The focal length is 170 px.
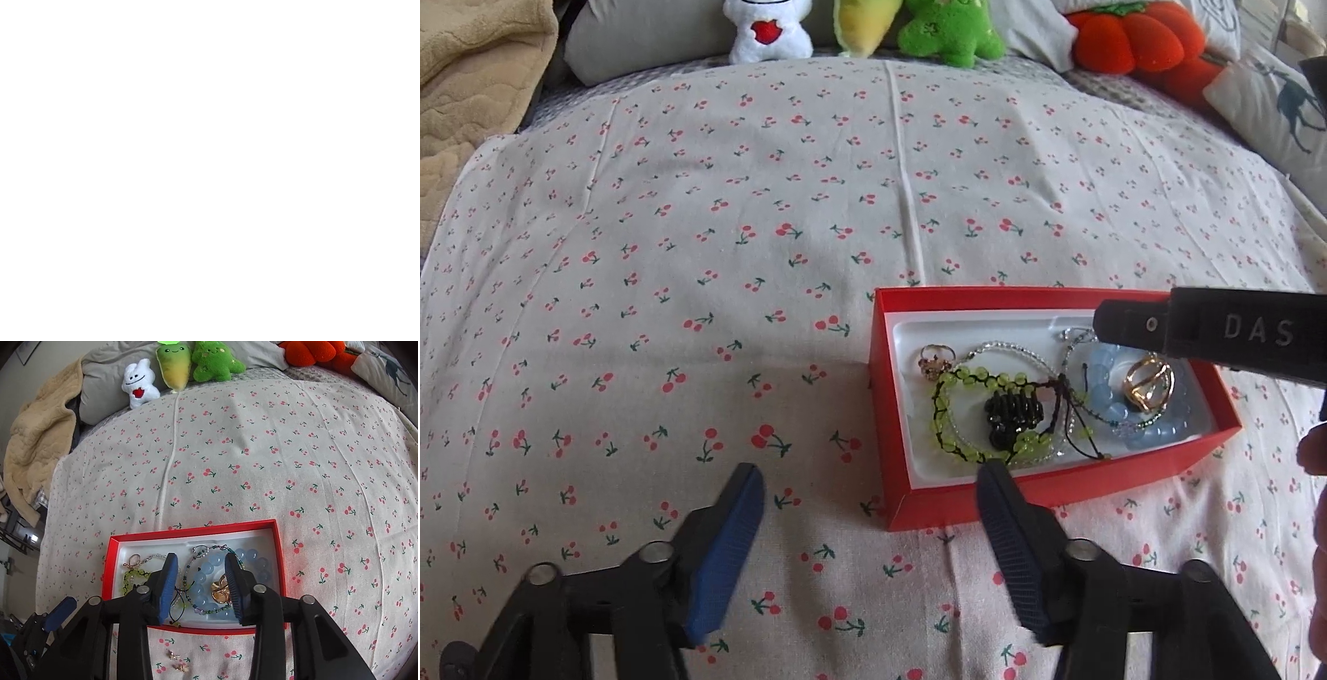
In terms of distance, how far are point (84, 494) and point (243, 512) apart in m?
0.377

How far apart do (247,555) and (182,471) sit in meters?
0.168

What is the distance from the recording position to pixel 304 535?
170 mm

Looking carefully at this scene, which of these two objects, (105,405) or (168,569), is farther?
(105,405)

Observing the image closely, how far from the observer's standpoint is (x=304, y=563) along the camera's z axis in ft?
0.506

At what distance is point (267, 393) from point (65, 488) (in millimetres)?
668

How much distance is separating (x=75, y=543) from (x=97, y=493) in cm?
11.8

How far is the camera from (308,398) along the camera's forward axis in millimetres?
248

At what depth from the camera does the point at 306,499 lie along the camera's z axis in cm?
18.5

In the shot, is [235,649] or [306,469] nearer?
[235,649]

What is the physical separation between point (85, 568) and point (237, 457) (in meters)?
0.315

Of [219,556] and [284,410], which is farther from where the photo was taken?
[284,410]

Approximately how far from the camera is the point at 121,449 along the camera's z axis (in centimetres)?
33.4

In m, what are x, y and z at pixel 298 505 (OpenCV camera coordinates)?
(0.112, -0.006, 0.186)

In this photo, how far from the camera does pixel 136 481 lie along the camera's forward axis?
277 millimetres

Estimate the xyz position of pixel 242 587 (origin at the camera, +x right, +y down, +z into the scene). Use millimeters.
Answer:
(17, 38, 76)

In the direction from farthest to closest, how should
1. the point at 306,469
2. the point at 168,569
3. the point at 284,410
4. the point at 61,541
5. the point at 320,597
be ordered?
the point at 61,541, the point at 284,410, the point at 306,469, the point at 320,597, the point at 168,569

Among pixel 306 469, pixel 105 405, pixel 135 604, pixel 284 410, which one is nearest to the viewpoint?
pixel 135 604

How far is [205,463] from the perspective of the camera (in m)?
0.243

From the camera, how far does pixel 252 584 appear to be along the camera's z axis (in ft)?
0.257

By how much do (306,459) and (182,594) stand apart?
9.66 inches

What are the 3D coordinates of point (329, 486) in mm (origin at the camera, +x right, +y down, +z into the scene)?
(162, -33, 179)

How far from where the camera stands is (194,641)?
0.143 m
